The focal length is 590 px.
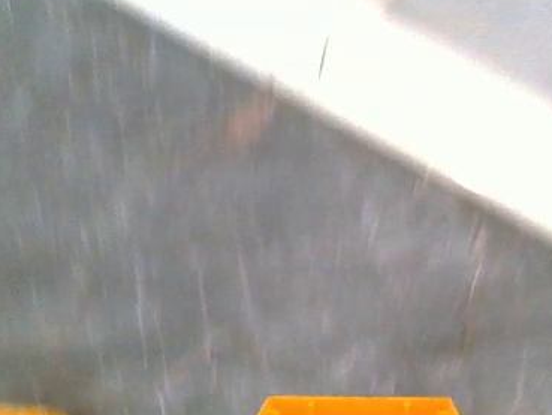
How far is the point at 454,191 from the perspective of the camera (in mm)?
175

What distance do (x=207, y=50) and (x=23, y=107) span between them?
0.226 feet

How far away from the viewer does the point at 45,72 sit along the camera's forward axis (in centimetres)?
22.2

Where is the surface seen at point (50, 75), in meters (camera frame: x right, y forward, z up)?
(-0.078, 0.222, 0.046)

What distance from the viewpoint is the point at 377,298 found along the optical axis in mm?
175

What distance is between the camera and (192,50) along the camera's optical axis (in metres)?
0.209

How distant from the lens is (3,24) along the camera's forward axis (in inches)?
9.11

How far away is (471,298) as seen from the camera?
0.167 meters

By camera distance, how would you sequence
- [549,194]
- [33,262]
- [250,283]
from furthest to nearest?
[33,262] → [250,283] → [549,194]

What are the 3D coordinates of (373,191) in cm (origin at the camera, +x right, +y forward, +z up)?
(3.1, 18.2, 0.5)

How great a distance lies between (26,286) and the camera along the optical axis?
0.207 meters

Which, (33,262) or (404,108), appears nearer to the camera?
(404,108)

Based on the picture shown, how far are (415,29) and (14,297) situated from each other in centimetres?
15.9

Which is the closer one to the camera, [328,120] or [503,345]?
[503,345]

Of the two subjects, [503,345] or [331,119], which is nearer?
[503,345]

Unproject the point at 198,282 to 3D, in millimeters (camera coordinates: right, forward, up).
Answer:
(-24, 191, -24)

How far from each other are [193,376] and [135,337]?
2.3 cm

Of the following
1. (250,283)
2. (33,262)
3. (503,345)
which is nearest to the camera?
(503,345)

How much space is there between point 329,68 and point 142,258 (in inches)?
3.52

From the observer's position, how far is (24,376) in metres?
0.200

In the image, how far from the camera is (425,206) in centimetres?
17.7

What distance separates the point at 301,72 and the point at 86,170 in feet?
0.296

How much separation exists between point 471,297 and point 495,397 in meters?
0.030
